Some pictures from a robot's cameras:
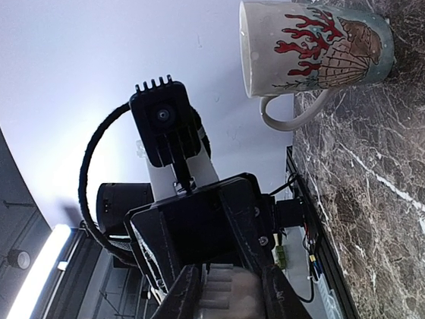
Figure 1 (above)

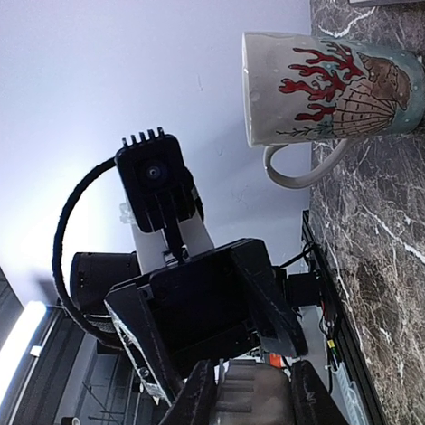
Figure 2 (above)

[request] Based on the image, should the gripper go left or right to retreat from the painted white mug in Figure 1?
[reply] left
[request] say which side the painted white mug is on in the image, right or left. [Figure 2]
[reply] right
